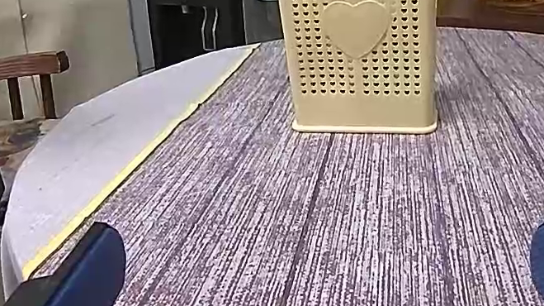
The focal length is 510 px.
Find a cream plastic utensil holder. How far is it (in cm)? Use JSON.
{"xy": [360, 21], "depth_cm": 42.8}
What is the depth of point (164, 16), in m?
1.222
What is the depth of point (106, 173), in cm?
40.4
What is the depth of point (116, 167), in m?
0.414
